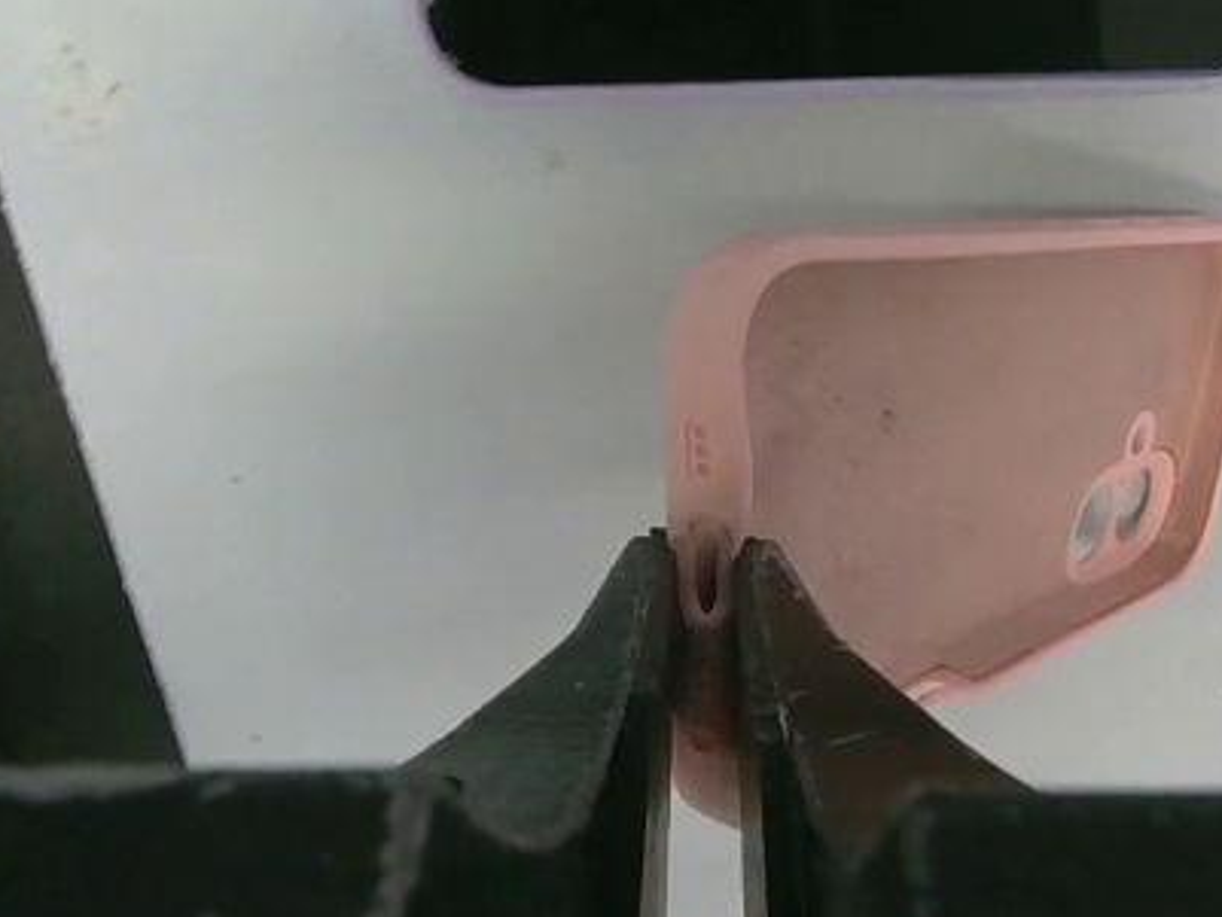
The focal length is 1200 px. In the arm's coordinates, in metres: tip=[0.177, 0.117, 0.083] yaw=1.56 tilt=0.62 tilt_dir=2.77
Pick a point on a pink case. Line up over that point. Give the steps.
Pink case: pixel (976, 421)
Where the gripper would land: (704, 556)
Gap right in the image: about 0.055 m
Gap up in the image: about 0.002 m
Image right, in the arm's axes = (cos(yaw), sin(yaw)) = (cos(1.56), sin(1.56)) = (0.011, 1.000)
Image up, in the arm's axes = (-sin(yaw), cos(yaw)) = (-1.000, 0.011)
Move = gap right * image right + gap up * image up = 0.055 * (0.011, 1.000) + 0.002 * (-1.000, 0.011) = (-0.001, 0.055) m
Goal = tip + move = (0.177, 0.117) + (-0.001, 0.055) = (0.176, 0.172) m
Distance to move = sqrt((-0.001)^2 + 0.055^2) = 0.055 m
Already lined up (within 0.02 m)? 0.055 >= 0.02, so no
